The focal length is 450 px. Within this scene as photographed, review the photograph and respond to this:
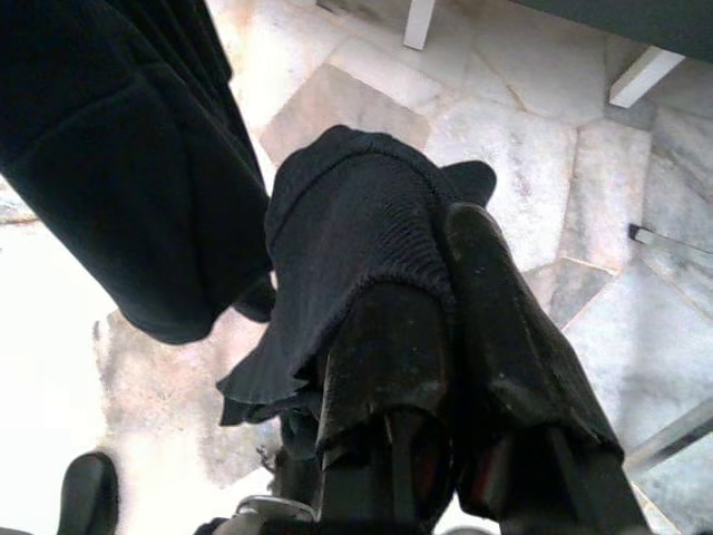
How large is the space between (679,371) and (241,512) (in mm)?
691

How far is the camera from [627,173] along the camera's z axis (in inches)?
31.43

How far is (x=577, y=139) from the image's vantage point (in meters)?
0.810

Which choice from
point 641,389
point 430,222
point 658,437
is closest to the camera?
point 430,222

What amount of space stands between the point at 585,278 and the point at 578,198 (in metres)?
0.140

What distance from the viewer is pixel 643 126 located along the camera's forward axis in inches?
32.51

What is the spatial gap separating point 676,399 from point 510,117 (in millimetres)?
532

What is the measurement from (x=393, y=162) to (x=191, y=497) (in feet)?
2.172

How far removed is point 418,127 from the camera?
79.7 centimetres

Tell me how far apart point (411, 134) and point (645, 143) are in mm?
428

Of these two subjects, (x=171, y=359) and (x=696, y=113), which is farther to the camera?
(x=696, y=113)

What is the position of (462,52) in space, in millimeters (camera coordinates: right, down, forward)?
(198, -389, 843)

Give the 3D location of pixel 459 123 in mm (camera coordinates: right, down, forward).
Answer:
(182, -246, 804)

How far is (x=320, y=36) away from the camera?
0.836 meters

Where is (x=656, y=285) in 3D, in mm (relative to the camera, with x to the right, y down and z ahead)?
(495, 40, 744)

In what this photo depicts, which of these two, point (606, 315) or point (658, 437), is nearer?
point (658, 437)

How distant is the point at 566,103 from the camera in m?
0.829

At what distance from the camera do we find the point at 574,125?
817 mm

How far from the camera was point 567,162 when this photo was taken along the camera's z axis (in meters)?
0.796

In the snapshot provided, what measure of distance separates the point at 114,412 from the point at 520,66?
894mm

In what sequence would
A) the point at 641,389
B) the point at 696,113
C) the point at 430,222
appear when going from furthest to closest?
the point at 696,113 → the point at 641,389 → the point at 430,222

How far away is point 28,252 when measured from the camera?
27.28 inches
